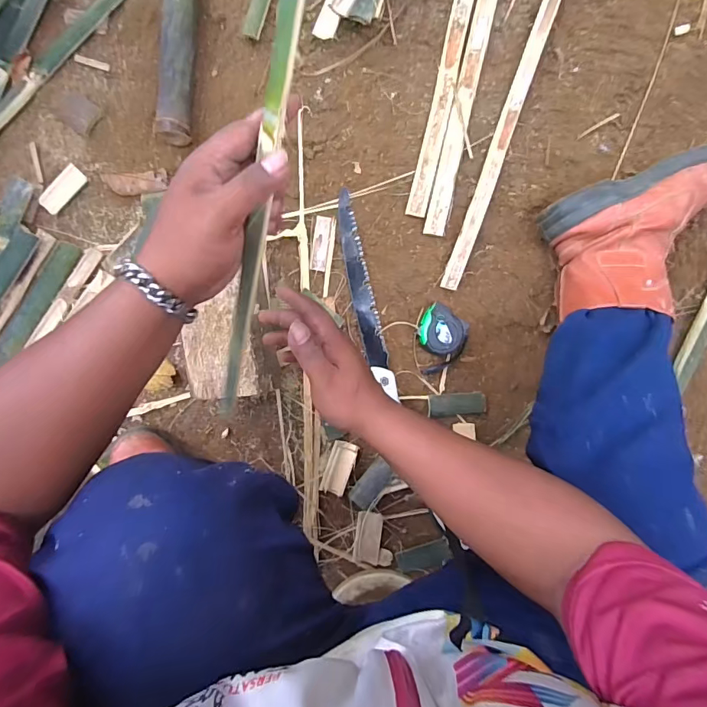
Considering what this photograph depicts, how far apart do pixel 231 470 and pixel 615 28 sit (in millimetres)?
847

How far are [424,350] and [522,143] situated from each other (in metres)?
0.361

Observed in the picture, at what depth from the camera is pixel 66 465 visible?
0.980 feet

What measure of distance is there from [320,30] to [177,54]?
0.700 feet

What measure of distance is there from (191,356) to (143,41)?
0.522 m

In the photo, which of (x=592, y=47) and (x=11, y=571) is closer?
(x=11, y=571)

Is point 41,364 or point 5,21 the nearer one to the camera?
point 41,364

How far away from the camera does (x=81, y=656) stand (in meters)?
0.229

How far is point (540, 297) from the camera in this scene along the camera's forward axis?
70.4 centimetres

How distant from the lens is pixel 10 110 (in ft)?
2.212

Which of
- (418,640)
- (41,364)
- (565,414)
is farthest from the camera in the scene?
(565,414)

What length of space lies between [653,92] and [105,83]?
85.9cm

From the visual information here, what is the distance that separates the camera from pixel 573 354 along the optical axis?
539mm

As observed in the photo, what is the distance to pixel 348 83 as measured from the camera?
0.676 metres

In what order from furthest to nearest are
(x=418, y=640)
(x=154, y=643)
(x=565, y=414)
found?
(x=565, y=414) → (x=418, y=640) → (x=154, y=643)

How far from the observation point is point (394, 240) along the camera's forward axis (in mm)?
689

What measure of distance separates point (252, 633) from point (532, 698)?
0.540 ft

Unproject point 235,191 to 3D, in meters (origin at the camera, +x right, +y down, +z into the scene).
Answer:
(-0.074, -0.101, 0.268)

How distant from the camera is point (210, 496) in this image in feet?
0.930

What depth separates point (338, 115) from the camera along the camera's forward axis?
26.67 inches

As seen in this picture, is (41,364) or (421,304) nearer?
(41,364)

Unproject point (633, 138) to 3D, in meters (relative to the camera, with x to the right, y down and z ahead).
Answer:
(0.441, -0.340, 0.689)

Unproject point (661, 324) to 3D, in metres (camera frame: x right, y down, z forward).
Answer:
(0.390, -0.038, 0.559)
